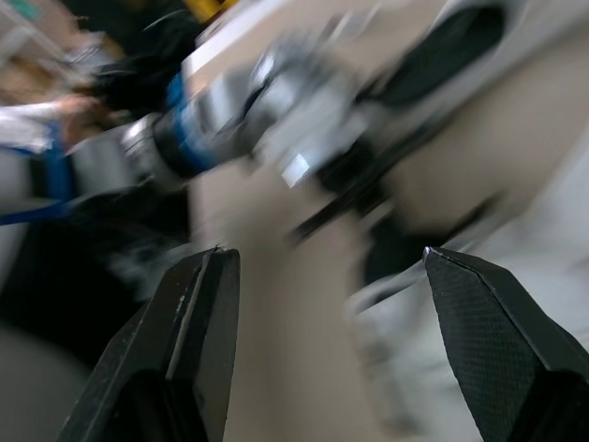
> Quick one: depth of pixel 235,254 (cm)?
about 9 centimeters
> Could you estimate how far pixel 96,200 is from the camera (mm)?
about 299 millimeters
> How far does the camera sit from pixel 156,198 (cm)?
about 33 centimeters
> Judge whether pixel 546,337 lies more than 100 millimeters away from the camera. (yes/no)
no
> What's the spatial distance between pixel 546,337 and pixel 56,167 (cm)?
about 34 centimeters
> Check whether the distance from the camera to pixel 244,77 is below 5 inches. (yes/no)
no
